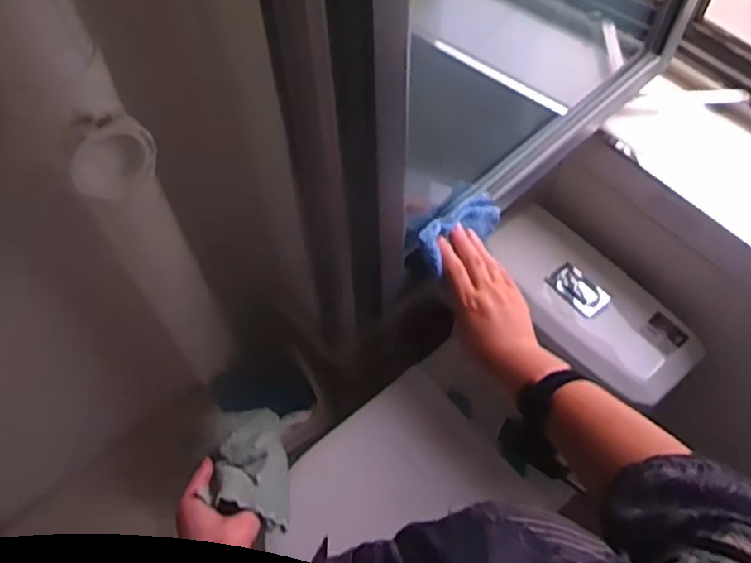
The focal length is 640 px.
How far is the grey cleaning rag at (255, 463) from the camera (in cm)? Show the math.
Opposite edges: (294, 411), (271, 531)
Physical size ≈ 12.8 cm
Size in pixels = √((294 - 271)² + (531 - 411)²) = 122 px
Distance from the camera = focal length × physical size / size in pixels = 640 × 12.8 / 122 = 67.1 cm
